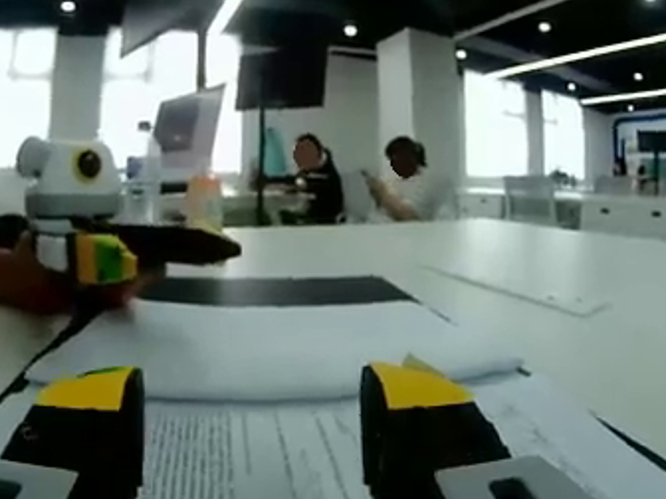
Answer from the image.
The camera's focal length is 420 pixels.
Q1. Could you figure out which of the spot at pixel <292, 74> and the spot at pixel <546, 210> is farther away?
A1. the spot at pixel <546, 210>

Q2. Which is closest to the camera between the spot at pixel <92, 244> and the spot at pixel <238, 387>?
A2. the spot at pixel <92, 244>

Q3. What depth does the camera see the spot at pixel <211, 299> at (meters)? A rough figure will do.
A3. about 0.4 m

